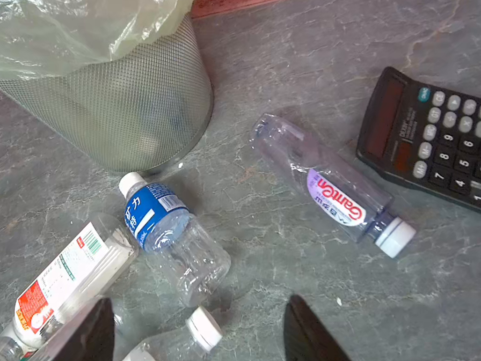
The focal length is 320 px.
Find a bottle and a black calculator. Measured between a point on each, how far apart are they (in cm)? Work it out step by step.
Bottle: pixel (345, 193), depth ≈ 29.7 cm
Black calculator: pixel (444, 142), depth ≈ 32.0 cm
Gap in the image plane ≈ 12.1 cm
Depth gap = 32.0 - 29.7 = 2.3 cm
Straight-line distance = sqrt(gap in the image plane^2 + depth gap^2) = sqrt(12.1^2 + 2.3^2) = 12.3 cm
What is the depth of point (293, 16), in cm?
50.7
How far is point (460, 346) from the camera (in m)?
0.260
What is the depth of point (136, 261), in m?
0.386
